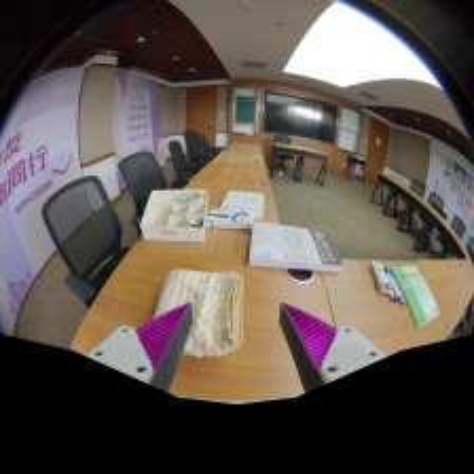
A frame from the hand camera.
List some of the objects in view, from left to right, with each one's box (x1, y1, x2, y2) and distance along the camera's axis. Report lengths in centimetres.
- black mesh office chair: [118, 152, 167, 235]; 125.5 cm
- white cardboard box: [140, 188, 209, 241]; 62.2 cm
- folded striped towel: [154, 269, 243, 358]; 33.2 cm
- black mesh office chair: [169, 140, 199, 188]; 195.2 cm
- black mesh office chair: [184, 129, 209, 169]; 235.1 cm
- wooden door: [186, 87, 216, 146]; 438.4 cm
- black mesh office chair: [197, 133, 224, 159]; 253.4 cm
- white cardboard box: [207, 209, 254, 231]; 65.5 cm
- white paper sheet: [220, 190, 265, 220]; 84.9 cm
- large black display screen: [265, 93, 336, 144]; 440.1 cm
- black mesh office chair: [273, 133, 294, 171]; 429.1 cm
- wooden door: [364, 116, 389, 182]; 513.4 cm

